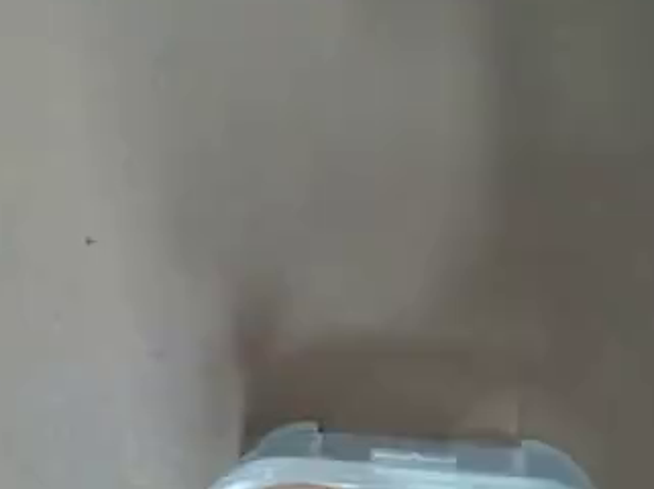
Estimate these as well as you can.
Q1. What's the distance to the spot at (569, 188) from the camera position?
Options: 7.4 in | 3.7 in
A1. 7.4 in

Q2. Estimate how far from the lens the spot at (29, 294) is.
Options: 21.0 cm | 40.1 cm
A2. 21.0 cm

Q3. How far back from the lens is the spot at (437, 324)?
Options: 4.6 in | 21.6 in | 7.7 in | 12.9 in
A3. 7.7 in

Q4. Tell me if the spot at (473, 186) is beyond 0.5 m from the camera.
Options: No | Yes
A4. No

